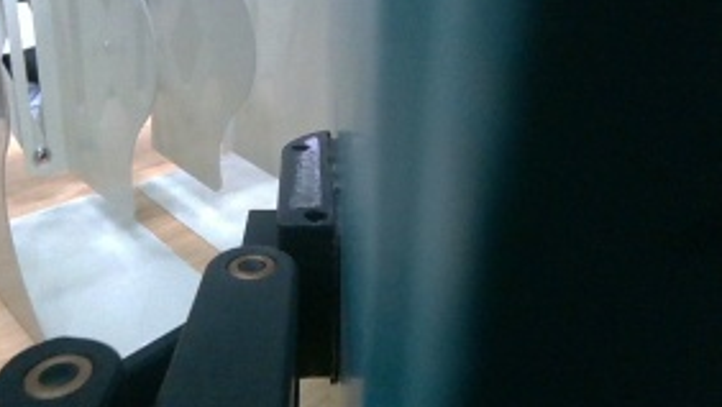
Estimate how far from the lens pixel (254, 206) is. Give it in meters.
roughly 0.362 m
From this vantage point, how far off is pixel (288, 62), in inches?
roughly 14.0 in
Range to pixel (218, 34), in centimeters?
roughly 28.5 cm
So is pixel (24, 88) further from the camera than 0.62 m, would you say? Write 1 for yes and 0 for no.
0
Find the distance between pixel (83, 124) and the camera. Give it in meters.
roughly 0.292 m
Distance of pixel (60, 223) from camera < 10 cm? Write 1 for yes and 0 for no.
0
